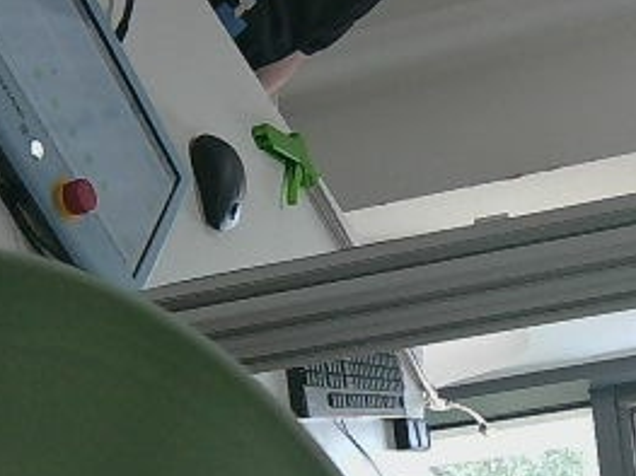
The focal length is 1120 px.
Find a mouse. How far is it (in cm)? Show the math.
Pixel: (218, 165)
Opposite edges: (210, 135), (231, 225)
Span in pixels = √((231 - 210)² + (225 - 135)²) = 92 px
Actual span ≈ 10.0 cm
Depth = focal length · actual span / span in pixels = 1120 · 10.0 / 92 = 121.7 cm
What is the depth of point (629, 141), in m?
2.449
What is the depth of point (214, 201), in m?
1.222
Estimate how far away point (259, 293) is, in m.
0.581
